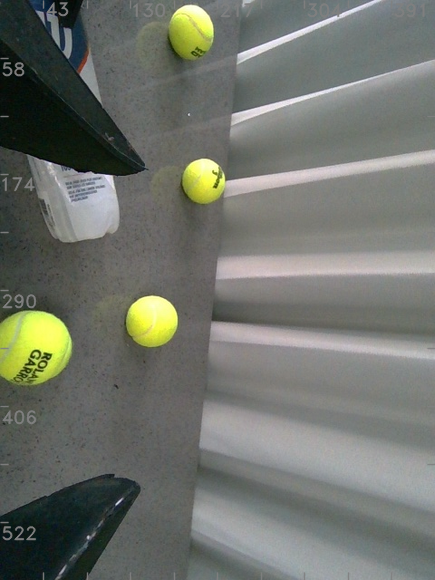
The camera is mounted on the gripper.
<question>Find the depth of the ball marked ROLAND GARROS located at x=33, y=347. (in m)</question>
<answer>0.300</answer>
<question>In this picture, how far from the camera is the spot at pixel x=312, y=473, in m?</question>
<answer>0.553</answer>
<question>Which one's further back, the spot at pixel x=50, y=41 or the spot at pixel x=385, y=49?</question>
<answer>spot at pixel x=385, y=49</answer>
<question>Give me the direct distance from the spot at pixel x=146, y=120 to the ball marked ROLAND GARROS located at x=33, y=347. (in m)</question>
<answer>0.362</answer>
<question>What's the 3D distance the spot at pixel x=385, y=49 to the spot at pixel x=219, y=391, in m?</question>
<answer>0.657</answer>
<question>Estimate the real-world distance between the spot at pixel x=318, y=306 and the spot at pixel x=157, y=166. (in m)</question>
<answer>0.340</answer>
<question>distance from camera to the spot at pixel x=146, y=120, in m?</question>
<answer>0.510</answer>
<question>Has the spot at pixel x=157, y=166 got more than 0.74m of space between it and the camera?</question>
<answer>No</answer>
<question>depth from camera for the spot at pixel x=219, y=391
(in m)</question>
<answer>0.686</answer>
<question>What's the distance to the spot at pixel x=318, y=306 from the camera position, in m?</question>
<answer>0.601</answer>
